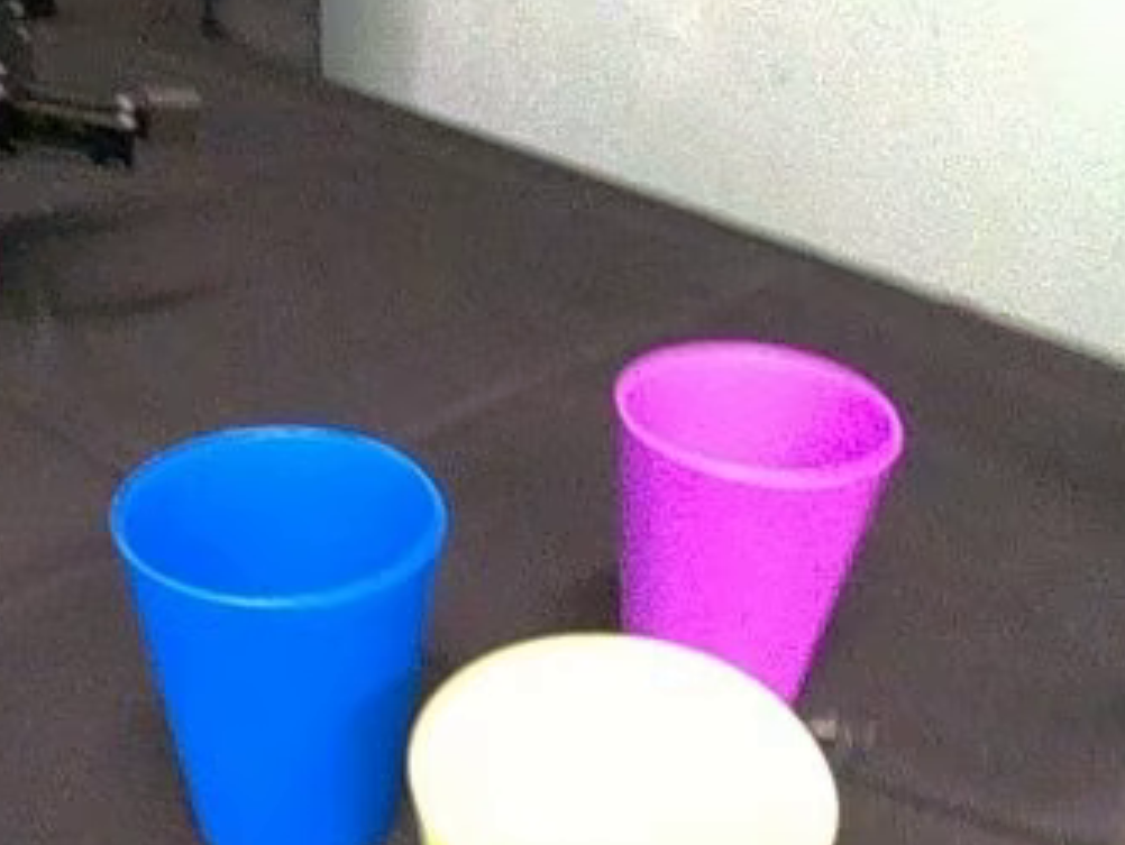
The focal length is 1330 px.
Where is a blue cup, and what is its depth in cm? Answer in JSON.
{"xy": [274, 637], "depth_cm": 23.7}
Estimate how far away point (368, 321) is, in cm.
52.5
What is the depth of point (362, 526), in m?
0.288
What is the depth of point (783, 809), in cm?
20.3
